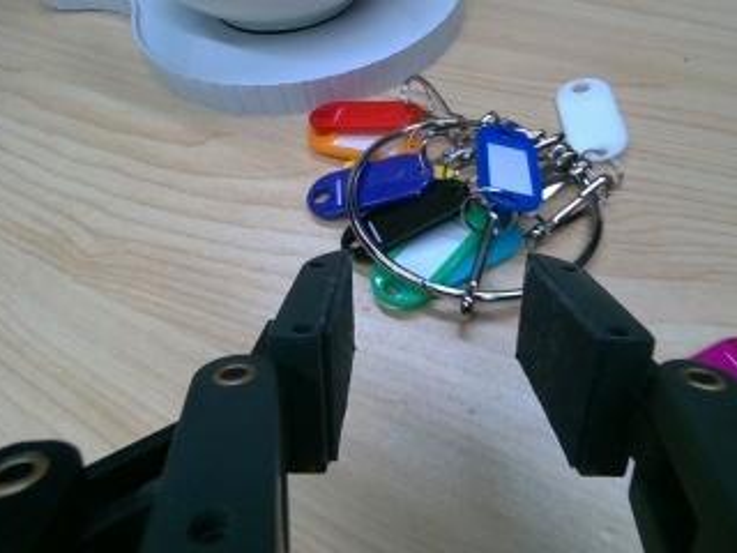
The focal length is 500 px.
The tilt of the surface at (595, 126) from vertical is 82 deg.
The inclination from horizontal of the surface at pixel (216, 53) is 2 deg.
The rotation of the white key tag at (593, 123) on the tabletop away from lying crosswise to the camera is 89 deg.
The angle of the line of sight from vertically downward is 35 deg.
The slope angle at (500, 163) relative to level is 17 deg.
